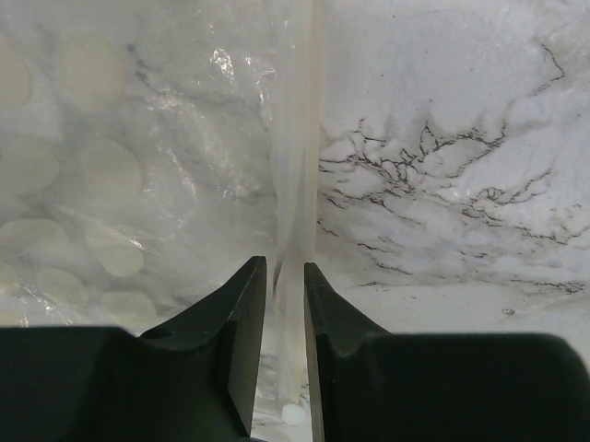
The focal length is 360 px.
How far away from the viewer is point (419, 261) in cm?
16.5

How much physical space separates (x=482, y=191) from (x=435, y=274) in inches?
1.72

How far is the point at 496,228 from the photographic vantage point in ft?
0.502

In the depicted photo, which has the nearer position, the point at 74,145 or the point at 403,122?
the point at 403,122

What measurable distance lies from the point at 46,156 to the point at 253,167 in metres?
0.097

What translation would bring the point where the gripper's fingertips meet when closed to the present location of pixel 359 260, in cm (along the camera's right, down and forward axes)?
(3.5, -0.3, 1.9)

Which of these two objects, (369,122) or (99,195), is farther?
(99,195)

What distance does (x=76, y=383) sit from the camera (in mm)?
30

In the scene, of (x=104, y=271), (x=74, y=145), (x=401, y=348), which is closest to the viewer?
(x=401, y=348)

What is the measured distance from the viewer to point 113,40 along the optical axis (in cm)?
13.8

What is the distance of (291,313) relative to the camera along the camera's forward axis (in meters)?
0.187

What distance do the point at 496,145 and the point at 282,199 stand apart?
8.8 centimetres

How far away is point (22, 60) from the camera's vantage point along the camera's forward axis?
0.477ft

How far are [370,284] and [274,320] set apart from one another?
2.16 inches

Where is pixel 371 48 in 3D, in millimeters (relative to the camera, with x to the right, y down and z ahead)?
(26, -64, 129)

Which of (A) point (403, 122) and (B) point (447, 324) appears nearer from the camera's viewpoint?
(A) point (403, 122)

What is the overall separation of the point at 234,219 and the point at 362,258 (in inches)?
2.43

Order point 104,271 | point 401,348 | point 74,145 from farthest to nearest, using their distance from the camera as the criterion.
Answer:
point 104,271 → point 74,145 → point 401,348

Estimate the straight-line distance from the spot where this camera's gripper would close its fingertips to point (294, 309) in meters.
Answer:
0.044

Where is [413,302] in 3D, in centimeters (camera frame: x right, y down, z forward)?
(5.6, 3.7, 17.5)

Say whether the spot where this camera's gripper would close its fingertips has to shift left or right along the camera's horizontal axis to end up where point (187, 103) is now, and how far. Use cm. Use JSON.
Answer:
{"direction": "left", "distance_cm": 3.8}

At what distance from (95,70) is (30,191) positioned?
2.88 inches

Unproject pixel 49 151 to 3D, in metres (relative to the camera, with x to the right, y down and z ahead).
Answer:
(-0.113, -0.034, 0.162)

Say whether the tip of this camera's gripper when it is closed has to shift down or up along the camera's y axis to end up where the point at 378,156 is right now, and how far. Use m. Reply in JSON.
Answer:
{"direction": "up", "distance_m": 0.047}

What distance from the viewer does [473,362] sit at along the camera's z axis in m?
0.031

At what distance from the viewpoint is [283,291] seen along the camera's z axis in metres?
0.181

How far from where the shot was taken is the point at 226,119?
146 mm
